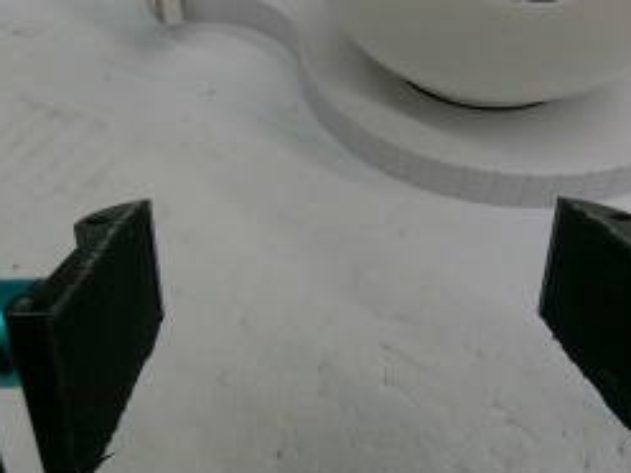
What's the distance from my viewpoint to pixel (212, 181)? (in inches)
Close to 8.0 inches.
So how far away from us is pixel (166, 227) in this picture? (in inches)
It's about 7.4 inches away.
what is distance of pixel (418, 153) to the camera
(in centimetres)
Looks like 18.9 centimetres.
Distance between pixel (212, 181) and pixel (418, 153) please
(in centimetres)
My estimate is 7.4 centimetres.
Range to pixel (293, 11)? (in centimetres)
Its depth is about 24.6 centimetres.
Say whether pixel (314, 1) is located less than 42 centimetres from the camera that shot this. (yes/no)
Yes.
